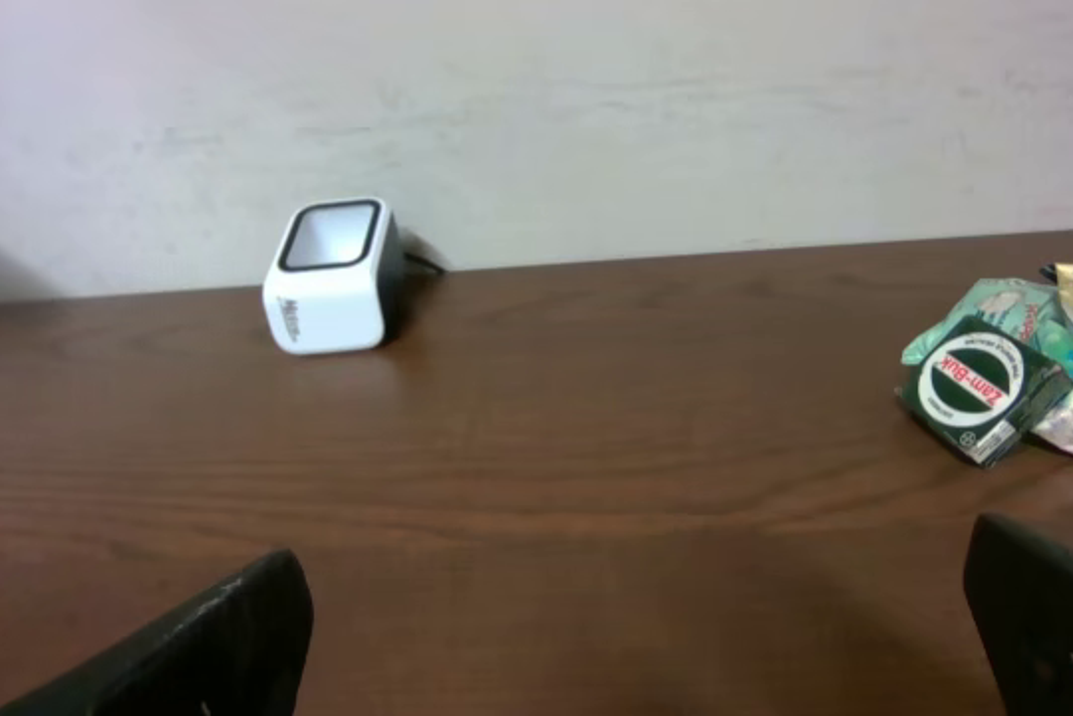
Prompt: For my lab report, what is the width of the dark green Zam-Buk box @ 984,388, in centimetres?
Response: approximately 6.2 cm

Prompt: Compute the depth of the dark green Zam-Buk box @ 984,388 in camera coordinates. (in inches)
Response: approximately 13.2 in

